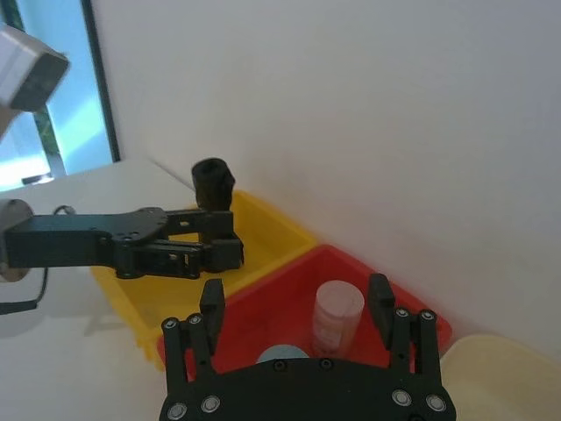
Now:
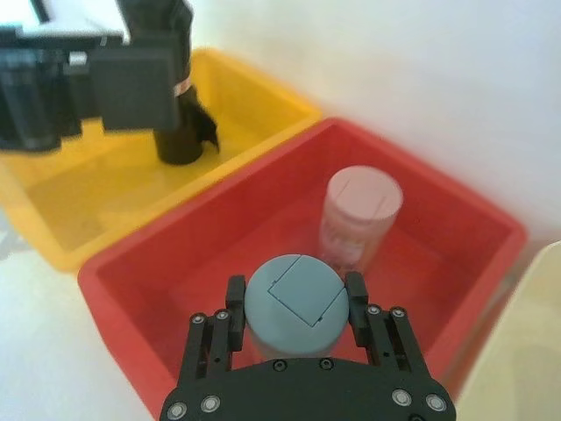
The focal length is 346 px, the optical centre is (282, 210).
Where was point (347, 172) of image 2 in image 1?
[329, 284]
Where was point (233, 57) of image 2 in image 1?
[257, 197]
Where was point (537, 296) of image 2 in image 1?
[473, 381]
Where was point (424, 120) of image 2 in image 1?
[385, 249]
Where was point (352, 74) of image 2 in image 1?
[337, 216]
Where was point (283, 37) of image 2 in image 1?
[292, 189]
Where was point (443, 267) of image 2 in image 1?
hidden
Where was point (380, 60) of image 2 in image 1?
[354, 210]
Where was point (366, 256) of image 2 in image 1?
[344, 344]
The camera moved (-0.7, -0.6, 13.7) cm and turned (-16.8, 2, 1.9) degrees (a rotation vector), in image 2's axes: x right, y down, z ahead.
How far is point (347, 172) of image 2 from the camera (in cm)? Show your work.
Match in image 1: (329, 284)
Lens distortion: small
Without the rotation = (329, 284) rotated by (16.8, -2, -1.9) degrees = (317, 180)
Shift in x = 317 - 347 = -30 px
Pixels from centre = 317 - 282 = 35 px
Depth = (focal length · move right - pixels from centre · move ahead) / shift = (346 · (-0.7) - 35 · 13.7) / (-30) = (-242.2 - 479.5) / (-30) = -721.7 / (-30) = 24.1 cm
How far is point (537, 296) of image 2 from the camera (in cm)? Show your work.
Match in image 1: (473, 381)
Lens distortion: small
Without the rotation = (473, 381) rotated by (16.8, -2, -1.9) degrees = (445, 261)
Shift in x = 445 - 537 = -92 px
Pixels from centre = 445 - 282 = 163 px
Depth = (focal length · move right - pixels from centre · move ahead) / shift = (346 · (-0.7) - 163 · 13.7) / (-92) = (-242.2 - 2233.1) / (-92) = -2475.3 / (-92) = 26.9 cm
